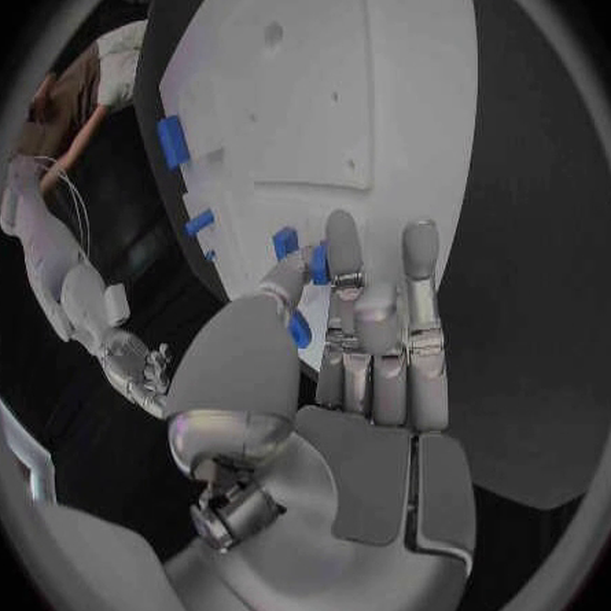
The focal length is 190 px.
- I need the depth offset of point (170, 459) relative to point (309, 177), please.
- 18 inches
- What distance separates point (398, 165) from the camera?
- 3 inches
- How far away from the viewer does point (310, 323) sit?
- 9 inches
- Would you say point (304, 188) sits under 3.4 inches away from the camera? Yes or no?
- no
- How far back from the lens is point (471, 416)?
- 5 inches
- Can you estimate how far point (170, 459) is from point (310, 323)?
- 34 inches
- How far is point (471, 416) away from point (309, 177)?
- 9 inches
